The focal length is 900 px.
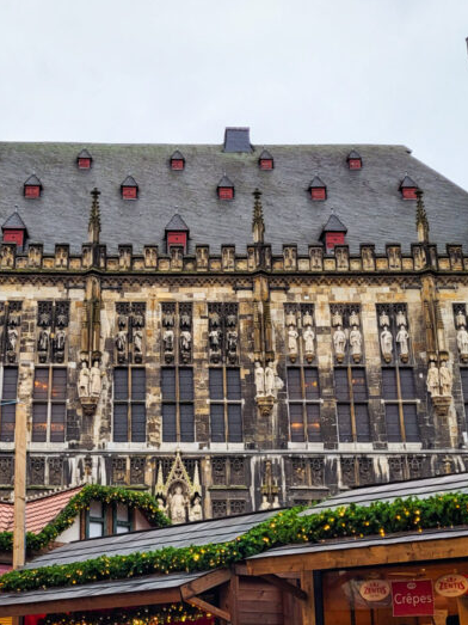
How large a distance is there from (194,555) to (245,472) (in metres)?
16.6

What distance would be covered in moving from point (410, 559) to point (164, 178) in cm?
2639

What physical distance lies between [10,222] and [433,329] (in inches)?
523

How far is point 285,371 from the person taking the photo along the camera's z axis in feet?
86.2

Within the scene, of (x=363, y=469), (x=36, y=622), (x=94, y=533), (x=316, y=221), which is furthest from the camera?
(x=316, y=221)

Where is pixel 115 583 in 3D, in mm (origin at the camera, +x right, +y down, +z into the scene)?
(-1231, 2806, 9232)

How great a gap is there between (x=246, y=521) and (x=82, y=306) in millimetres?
17670

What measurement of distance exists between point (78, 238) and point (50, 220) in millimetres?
1395

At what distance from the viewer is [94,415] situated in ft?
82.6

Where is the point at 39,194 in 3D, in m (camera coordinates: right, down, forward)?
(-6.62, -4.03, 30.53)

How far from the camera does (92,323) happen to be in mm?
25977

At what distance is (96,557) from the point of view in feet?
33.9

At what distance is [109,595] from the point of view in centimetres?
859

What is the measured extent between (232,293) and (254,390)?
10.2 feet

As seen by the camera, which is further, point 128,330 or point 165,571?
point 128,330

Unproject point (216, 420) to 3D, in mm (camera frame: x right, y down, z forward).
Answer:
(-503, 3075, 25735)

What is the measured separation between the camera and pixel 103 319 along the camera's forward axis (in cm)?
2645

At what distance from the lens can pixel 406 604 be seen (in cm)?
791

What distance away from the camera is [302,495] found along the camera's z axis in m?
24.8

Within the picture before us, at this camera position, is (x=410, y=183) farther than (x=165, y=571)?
Yes

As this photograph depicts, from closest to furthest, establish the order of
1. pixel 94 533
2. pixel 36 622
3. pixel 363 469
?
pixel 36 622, pixel 94 533, pixel 363 469

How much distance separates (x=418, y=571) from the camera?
26.2 ft

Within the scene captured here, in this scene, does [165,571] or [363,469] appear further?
[363,469]
